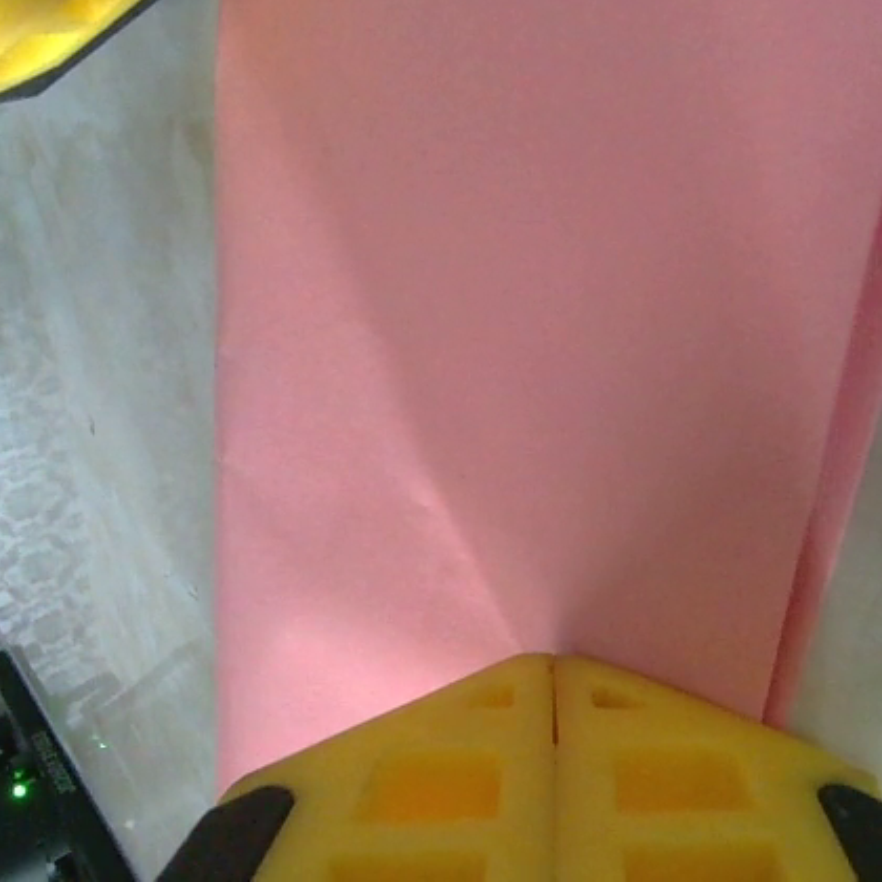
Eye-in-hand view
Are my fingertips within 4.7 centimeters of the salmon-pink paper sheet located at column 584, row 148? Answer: No.
